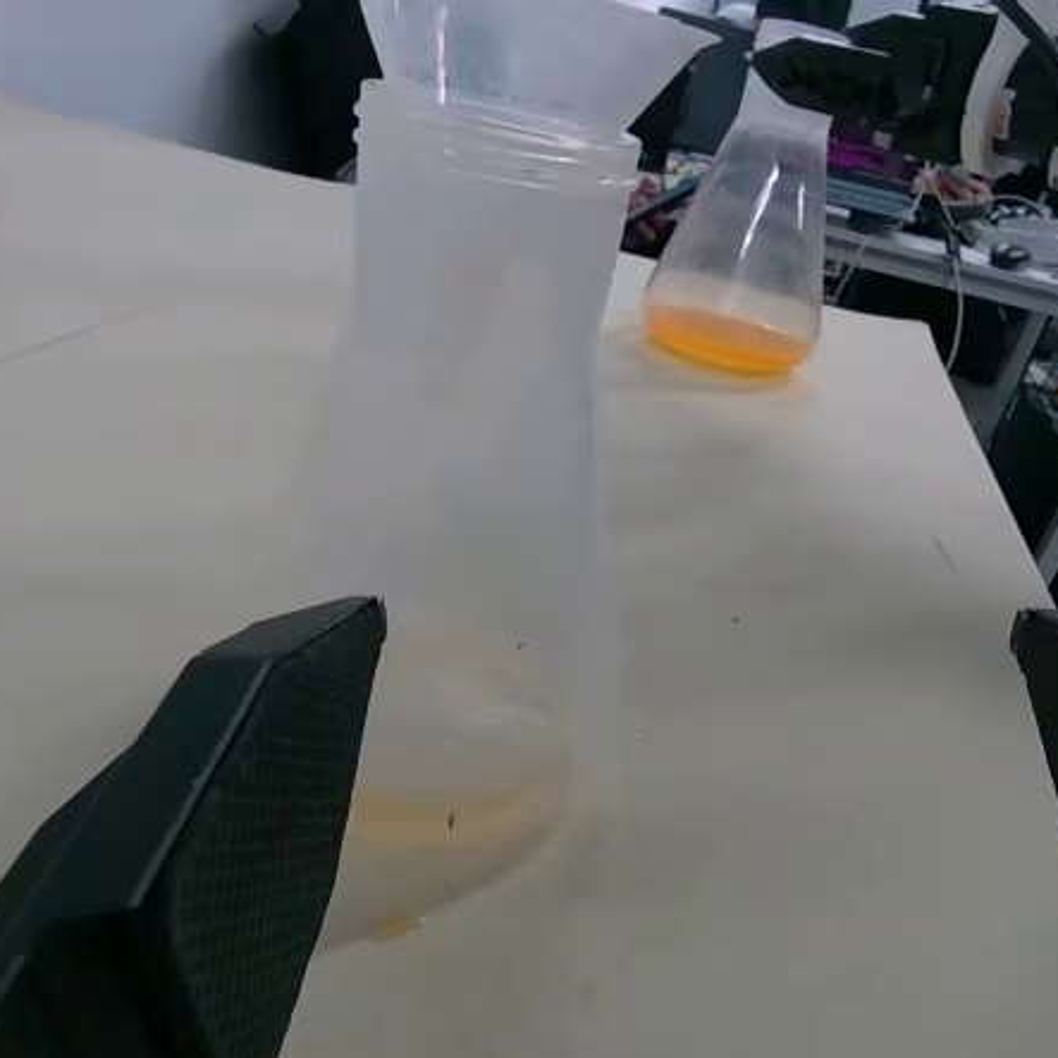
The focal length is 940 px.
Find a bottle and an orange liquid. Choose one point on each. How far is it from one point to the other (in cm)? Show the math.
Bottle: at (734, 292), depth ≈ 50.9 cm
Orange liquid: at (717, 340), depth ≈ 53.3 cm
Difference in the image plane ≈ 2.1 cm
Depth difference = 53.3 − 50.9 = 2.4 cm
Total distance = √(difference in the image plane² + depth difference²) = √(2.1² + 2.4²) = 3.2 cm
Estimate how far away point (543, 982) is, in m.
0.187
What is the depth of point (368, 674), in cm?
9.8
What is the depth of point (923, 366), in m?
0.601
